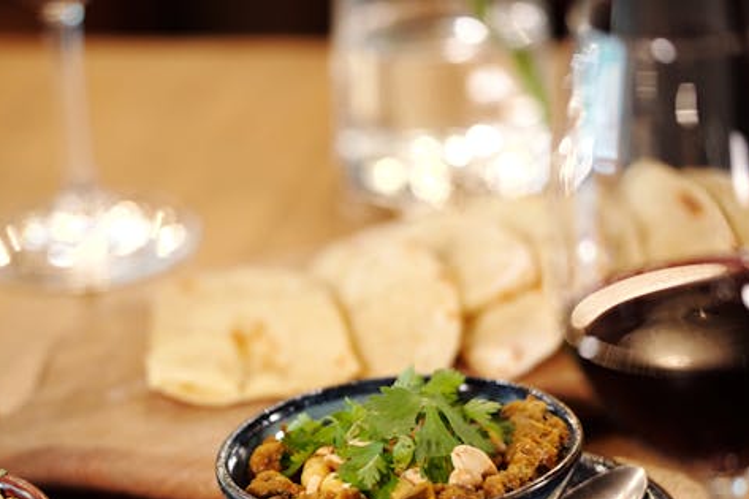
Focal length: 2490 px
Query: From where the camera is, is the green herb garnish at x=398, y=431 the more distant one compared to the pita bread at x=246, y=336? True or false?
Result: false
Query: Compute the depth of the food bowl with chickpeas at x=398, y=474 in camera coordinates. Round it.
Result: 85 centimetres
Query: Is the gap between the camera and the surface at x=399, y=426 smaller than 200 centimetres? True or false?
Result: true
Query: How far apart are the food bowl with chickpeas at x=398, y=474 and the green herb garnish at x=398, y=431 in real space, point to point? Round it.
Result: 2 centimetres
